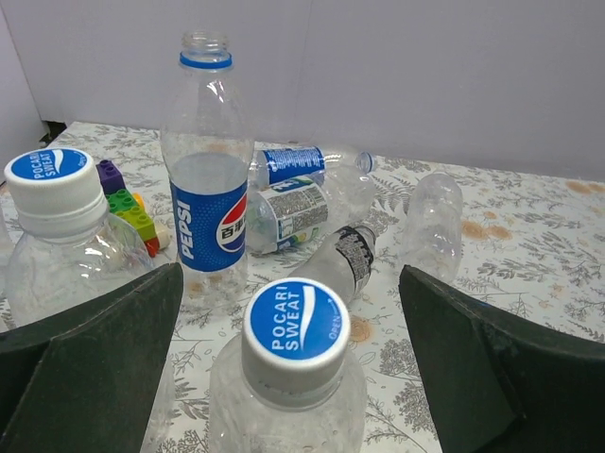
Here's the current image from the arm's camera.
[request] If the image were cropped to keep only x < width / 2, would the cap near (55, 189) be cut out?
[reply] No
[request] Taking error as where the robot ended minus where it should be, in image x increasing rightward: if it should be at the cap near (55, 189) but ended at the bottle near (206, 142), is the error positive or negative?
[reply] Positive
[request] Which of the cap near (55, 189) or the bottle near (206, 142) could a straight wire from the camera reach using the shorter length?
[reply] The cap
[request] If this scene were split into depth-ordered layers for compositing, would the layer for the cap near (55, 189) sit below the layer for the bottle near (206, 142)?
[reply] No
